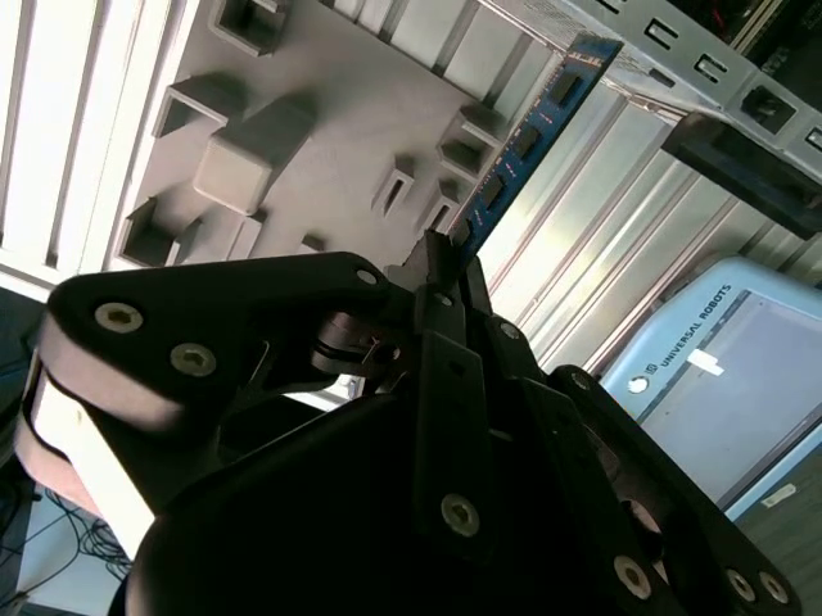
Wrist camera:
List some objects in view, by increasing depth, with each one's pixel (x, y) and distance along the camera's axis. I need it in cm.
- black plastic part: [567, 81]; 13.8 cm
- black plastic part: [528, 136]; 14.4 cm
- black plastic part: [491, 190]; 15.2 cm
- black plastic part: [708, 145]; 21.1 cm
- light blue tablet: [726, 376]; 42.1 cm

